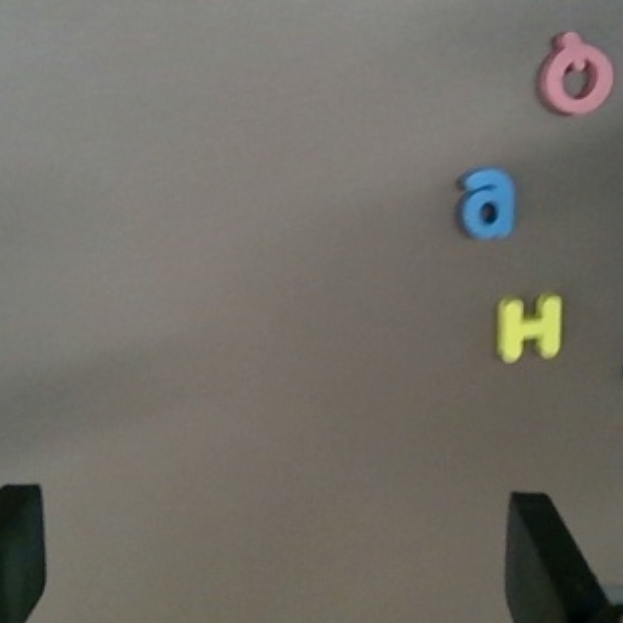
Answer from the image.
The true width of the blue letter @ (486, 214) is 27 mm.
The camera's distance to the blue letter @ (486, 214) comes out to 384 mm.
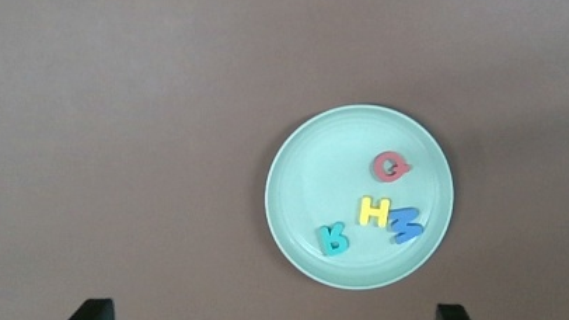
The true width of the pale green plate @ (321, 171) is 200 mm.
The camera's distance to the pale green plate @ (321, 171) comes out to 590 mm.
